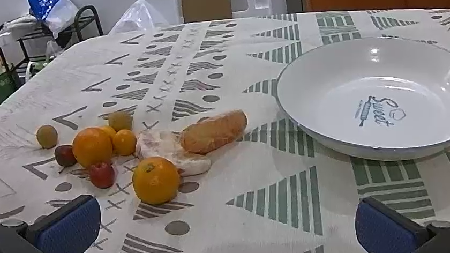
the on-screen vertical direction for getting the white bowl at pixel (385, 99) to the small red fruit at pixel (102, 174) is down
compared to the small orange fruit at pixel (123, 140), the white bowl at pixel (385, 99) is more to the right in this shot.
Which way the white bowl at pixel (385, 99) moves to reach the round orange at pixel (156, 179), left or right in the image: left.
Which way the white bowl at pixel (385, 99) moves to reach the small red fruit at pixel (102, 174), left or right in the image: left.
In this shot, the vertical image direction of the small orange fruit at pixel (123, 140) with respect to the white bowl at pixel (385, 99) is down.
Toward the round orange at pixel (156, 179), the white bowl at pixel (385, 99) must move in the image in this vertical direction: down.
